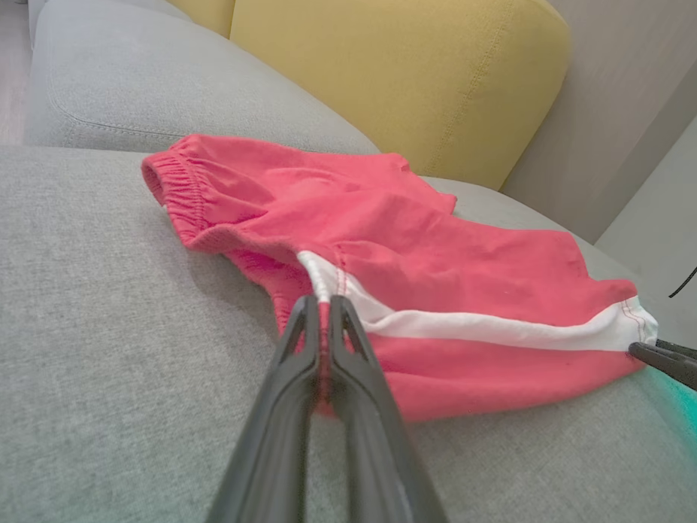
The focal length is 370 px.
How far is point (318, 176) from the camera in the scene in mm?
294

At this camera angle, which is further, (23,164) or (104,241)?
(23,164)

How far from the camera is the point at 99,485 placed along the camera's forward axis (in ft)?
0.311

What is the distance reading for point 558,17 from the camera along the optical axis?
0.721m

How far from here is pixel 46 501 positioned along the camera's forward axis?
0.286 feet

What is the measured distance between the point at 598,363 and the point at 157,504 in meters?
0.257

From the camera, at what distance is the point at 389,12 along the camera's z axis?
791mm

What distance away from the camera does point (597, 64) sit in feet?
2.580

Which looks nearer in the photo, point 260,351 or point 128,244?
point 260,351

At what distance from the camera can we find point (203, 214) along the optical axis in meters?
0.183

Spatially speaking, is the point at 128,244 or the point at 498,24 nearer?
the point at 128,244

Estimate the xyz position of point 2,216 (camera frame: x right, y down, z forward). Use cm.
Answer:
(-17.0, -2.3, 16.5)

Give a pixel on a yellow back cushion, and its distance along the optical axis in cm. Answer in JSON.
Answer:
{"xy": [397, 74], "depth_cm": 77.9}

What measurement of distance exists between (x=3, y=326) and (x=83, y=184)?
0.405 ft

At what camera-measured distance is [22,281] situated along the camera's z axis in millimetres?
138

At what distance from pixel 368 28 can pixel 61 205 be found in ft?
2.750

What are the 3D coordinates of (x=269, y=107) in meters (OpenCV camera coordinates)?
(-0.131, -0.255, 0.608)

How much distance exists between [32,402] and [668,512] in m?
0.283
